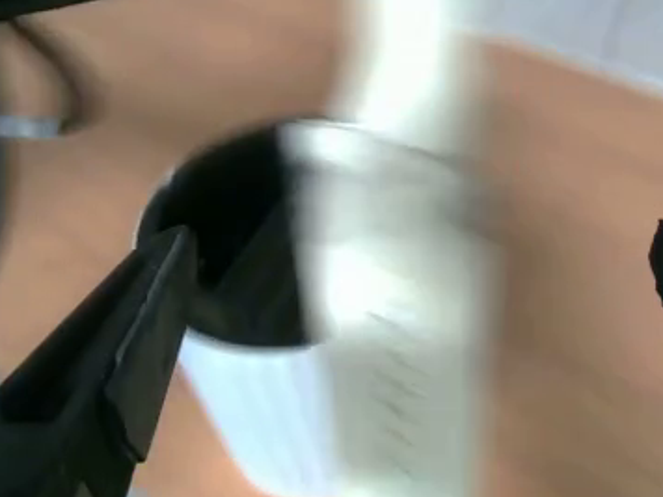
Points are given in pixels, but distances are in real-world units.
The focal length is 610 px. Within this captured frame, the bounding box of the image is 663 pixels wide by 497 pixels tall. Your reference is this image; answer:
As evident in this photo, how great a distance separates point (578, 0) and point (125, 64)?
0.493 metres

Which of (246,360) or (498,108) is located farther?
(498,108)

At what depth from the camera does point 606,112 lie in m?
0.566

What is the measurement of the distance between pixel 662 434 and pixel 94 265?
0.441 metres

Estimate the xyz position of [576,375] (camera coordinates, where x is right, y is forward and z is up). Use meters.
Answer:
(0.168, 0.403, -0.087)

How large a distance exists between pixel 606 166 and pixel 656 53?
125mm

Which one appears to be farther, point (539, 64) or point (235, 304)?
point (539, 64)

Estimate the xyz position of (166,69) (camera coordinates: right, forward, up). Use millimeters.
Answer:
(-182, 699, 200)

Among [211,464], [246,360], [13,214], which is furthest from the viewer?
[13,214]

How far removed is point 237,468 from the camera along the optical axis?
386 mm

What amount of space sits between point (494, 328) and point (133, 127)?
0.417 meters

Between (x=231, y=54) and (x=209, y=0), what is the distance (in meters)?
0.136

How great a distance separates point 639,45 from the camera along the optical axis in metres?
0.548

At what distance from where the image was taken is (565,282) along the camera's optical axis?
0.453m

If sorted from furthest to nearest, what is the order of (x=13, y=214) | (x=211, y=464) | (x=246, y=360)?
(x=13, y=214) → (x=211, y=464) → (x=246, y=360)

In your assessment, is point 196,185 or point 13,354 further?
point 13,354

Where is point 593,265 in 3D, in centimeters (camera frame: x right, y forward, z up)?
(20.5, 46.1, -1.3)

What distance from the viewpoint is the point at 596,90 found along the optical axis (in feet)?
1.935

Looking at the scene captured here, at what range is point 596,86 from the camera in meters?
0.592

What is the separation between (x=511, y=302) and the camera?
447mm

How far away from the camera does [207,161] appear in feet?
1.027

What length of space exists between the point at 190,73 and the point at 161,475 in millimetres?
454

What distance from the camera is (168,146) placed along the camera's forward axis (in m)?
0.608
